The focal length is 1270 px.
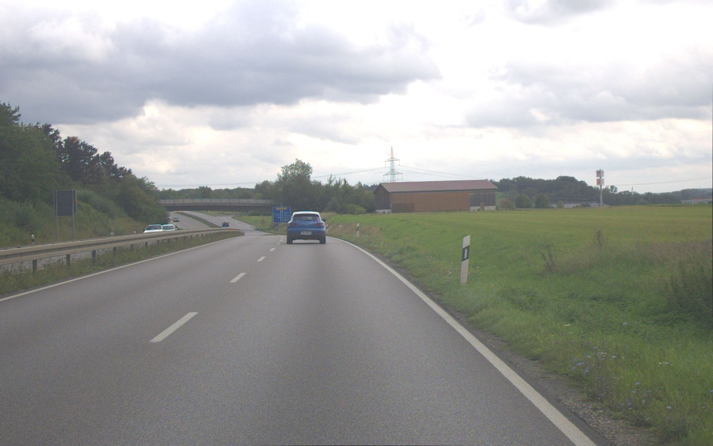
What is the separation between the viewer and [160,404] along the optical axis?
9.93m

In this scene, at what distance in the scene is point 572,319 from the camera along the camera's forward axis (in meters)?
15.4

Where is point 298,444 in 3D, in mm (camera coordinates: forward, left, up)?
(8256, 364, -1458)

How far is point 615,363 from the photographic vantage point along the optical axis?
12.0 metres

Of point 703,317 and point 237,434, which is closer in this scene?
point 237,434

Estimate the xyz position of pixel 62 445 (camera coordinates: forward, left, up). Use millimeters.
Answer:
(8219, 1881, -1458)

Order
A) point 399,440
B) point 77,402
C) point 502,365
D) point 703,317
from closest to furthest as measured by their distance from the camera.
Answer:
1. point 399,440
2. point 77,402
3. point 502,365
4. point 703,317

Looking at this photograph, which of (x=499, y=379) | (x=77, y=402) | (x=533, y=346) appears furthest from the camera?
(x=533, y=346)

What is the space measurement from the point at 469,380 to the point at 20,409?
12.9ft

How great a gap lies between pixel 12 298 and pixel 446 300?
7.40 metres

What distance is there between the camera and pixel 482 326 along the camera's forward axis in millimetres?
16505

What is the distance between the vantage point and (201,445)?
26.6ft

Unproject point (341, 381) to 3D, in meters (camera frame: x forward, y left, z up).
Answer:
(11.26, 0.11, -1.43)

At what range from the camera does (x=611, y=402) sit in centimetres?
984

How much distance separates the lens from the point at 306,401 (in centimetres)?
1004

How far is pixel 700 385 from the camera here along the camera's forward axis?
10.4 m

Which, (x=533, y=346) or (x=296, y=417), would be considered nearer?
(x=296, y=417)

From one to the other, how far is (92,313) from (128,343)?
4.36 m

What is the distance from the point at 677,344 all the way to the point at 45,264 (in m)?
18.8

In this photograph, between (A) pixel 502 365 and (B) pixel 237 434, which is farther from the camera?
(A) pixel 502 365

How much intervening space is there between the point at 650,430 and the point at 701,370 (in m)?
2.55

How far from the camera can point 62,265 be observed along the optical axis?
30.5m

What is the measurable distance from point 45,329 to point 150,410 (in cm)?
683
